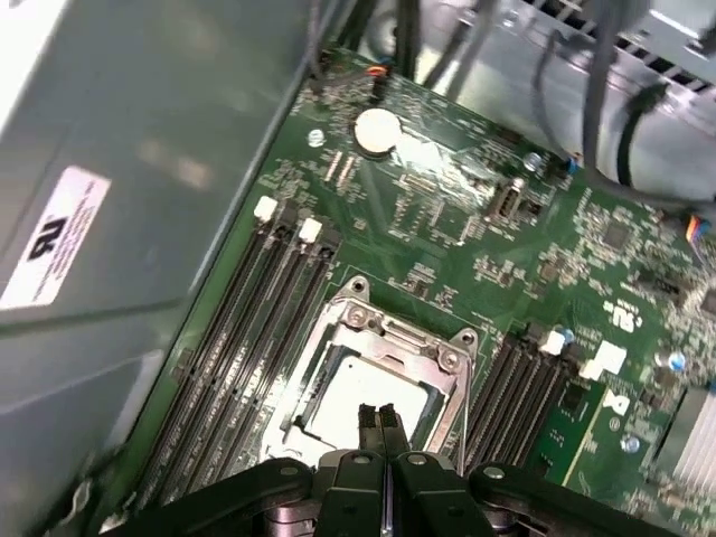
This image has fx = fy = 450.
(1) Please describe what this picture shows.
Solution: A black gripper is positioned over a circuit board with a processor socket, memory slots and cables, inside a metal chassis.
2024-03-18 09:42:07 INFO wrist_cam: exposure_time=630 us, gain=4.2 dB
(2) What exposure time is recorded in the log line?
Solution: 630 us
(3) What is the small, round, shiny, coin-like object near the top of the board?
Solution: It is a coin cell battery.
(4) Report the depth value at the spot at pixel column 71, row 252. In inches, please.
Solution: 3.8
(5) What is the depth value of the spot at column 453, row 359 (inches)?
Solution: 7.9
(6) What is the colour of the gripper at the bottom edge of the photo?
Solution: Black
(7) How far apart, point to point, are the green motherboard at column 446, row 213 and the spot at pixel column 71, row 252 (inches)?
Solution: 6.1
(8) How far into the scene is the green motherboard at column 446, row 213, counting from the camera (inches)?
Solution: 8.1
